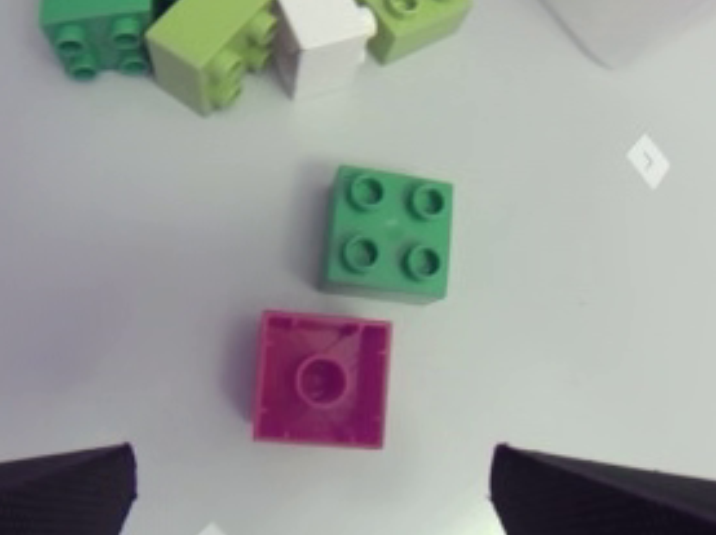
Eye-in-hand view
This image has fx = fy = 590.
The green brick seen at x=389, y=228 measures 33 mm across.
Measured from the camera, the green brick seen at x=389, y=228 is 149 mm away.
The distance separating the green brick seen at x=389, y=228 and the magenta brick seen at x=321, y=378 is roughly 42 mm.
